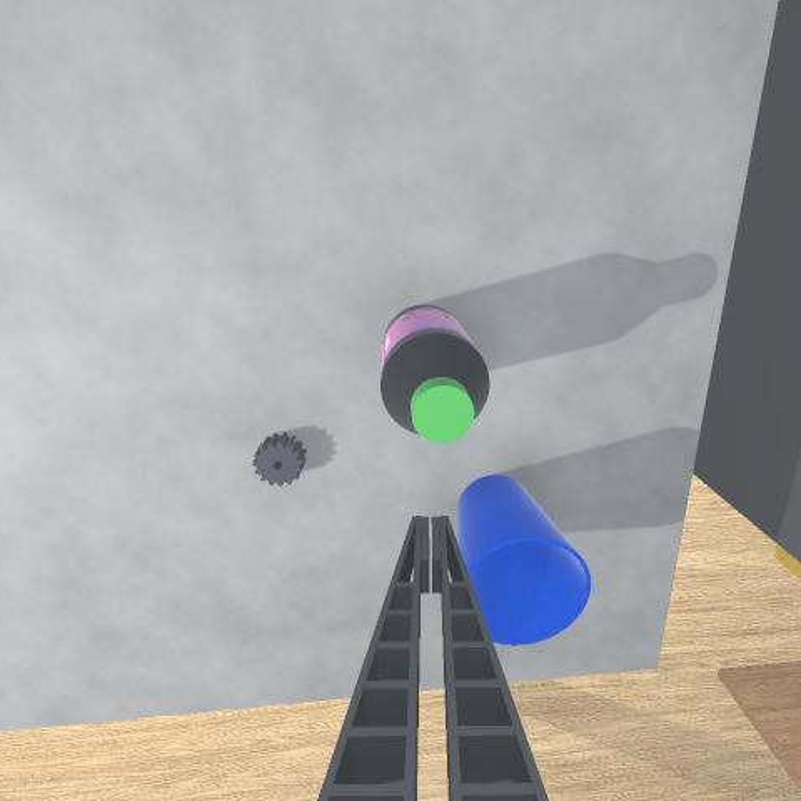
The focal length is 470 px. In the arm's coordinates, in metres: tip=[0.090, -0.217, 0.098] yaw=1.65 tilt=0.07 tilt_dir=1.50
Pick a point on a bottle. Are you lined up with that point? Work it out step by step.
Bottle: at (433, 374)
Spot straight below the gripper: (416, 425)
Gap right in the image ≈ 0.010 m
Gap up in the image ≈ 0.020 m
Image right, in the arm's axes = (cos(yaw), sin(yaw)) = (cos(1.65), sin(1.65)) = (-0.079, 0.997)
Image up, in the arm's axes = (-sin(yaw), cos(yaw)) = (-0.997, -0.079)
Move = gap right × image right + gap up × image up = 0.010 × (-0.079, 0.997) + 0.020 × (-0.997, -0.079) = (-0.021, 0.008) m
Goal = tip + move = (0.090, -0.217) + (-0.021, 0.008) = (0.069, -0.209) m
Length of the move = √((-0.021)² + 0.008²) = 0.022 m
Lined up (within 0.02 m)? 0.022 ≥ 0.02, so no
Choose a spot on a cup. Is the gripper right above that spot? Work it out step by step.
Cup: at (519, 574)
Spot straight below the gripper: (416, 425)
Gap right in the image ≈ 0.083 m
Gap up in the image ≈ -0.171 m
Image right, in the arm's axes = (cos(yaw), sin(yaw)) = (cos(1.65), sin(1.65)) = (-0.079, 0.997)
Image up, in the arm's axes = (-sin(yaw), cos(yaw)) = (-0.997, -0.079)
Move = gap right × image right + gap up × image up = 0.083 × (-0.079, 0.997) + (-0.171) × (-0.997, -0.079) = (0.164, 0.096) m
Goal = tip + move = (0.090, -0.217) + (0.164, 0.096) = (0.254, -0.121) m
Length of the move = √(0.164² + 0.096²) = 0.190 m
Lined up (within 0.02 m)? 0.190 ≥ 0.02, so no
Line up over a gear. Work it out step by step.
Gear: at (279, 459)
Spot straight below the gripper: (416, 425)
Gap right in the image ≈ -0.099 m
Gap up in the image ≈ -0.074 m
Image right, in the arm's axes = (cos(yaw), sin(yaw)) = (cos(1.65), sin(1.65)) = (-0.079, 0.997)
Image up, in the arm's axes = (-sin(yaw), cos(yaw)) = (-0.997, -0.079)
Move = gap right × image right + gap up × image up = -0.099 × (-0.079, 0.997) + (-0.074) × (-0.997, -0.079) = (0.082, -0.093) m
Goal = tip + move = (0.090, -0.217) + (0.082, -0.093) = (0.172, -0.310) m
Length of the move = √(0.082² + (-0.093)²) = 0.124 m
Already lined up (within 0.02 m)? 0.124 ≥ 0.02, so no
